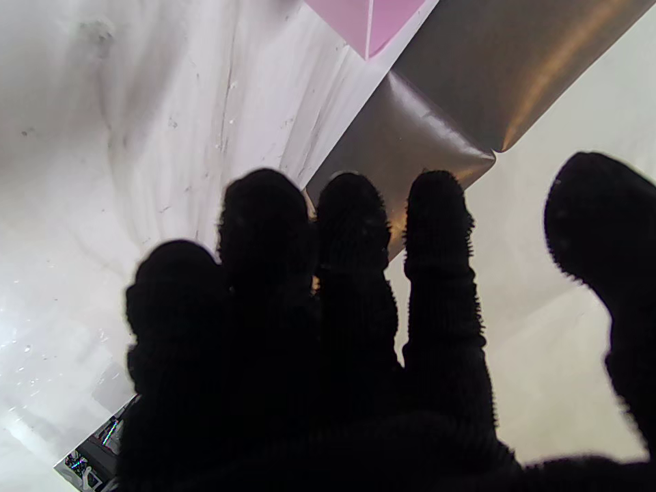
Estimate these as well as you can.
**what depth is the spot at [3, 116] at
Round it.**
About 13 cm.

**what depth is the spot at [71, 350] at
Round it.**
About 31 cm.

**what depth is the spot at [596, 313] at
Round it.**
About 45 cm.

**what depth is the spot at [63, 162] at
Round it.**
About 16 cm.

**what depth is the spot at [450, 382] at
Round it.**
About 9 cm.

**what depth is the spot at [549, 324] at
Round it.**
About 47 cm.

